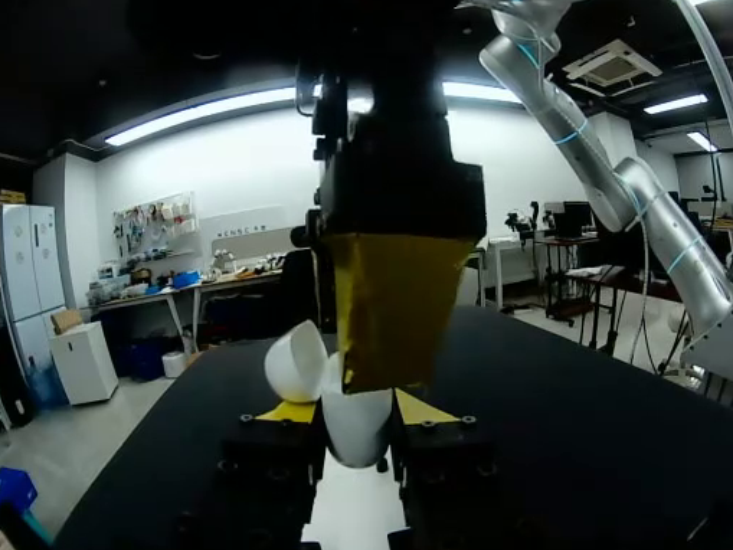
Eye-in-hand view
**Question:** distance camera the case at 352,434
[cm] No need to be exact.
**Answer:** 9 cm

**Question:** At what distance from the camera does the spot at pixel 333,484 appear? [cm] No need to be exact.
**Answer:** 22 cm

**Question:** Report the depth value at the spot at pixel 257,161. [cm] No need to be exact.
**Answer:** 289 cm

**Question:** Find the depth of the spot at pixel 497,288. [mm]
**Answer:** 3053 mm

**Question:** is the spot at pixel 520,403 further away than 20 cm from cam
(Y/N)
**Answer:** Y

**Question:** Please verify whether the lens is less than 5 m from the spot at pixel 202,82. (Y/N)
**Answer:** Y

